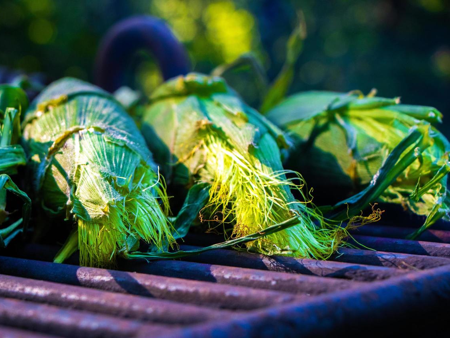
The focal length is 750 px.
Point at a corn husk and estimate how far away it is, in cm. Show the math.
Pixel: (231, 168)
Edges: (157, 89), (319, 258)
Span in the image = sqrt((319 - 157)^2 + (258 - 89)^2) = 234 px
Real span ≈ 14.8 cm
Distance = focal length * real span / span in the image = 750 * 14.8 / 234 = 47.4 cm
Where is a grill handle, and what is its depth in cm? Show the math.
Pixel: (134, 43)
Edges: (96, 59), (178, 41)
Span in the image = sqrt((178 - 96)^2 + (59 - 41)^2) = 84 px
Real span ≈ 9.3 cm
Distance = focal length * real span / span in the image = 750 * 9.3 / 84 = 83.0 cm
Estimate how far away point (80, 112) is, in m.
0.490
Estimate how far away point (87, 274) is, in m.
0.398
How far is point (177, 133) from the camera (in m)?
0.501
